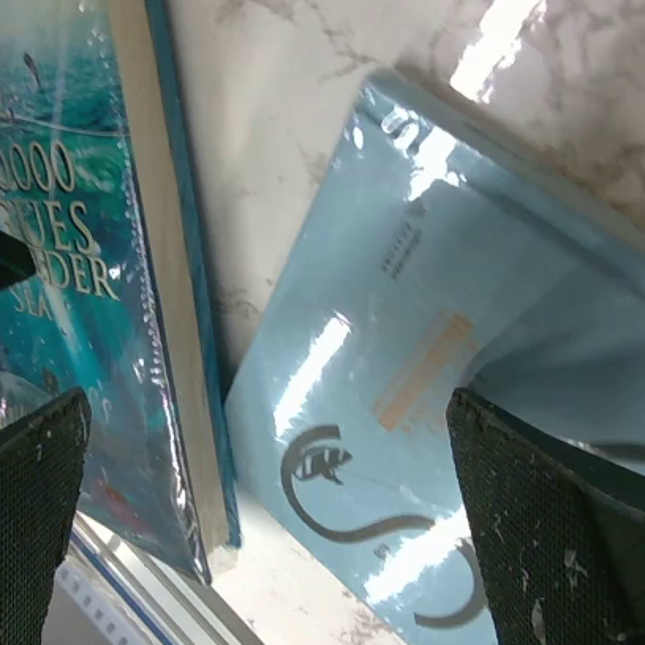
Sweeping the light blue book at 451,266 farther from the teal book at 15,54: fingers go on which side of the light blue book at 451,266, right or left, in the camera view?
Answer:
left
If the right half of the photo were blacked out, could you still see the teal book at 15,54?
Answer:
yes
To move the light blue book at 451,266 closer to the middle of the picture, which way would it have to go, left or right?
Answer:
left
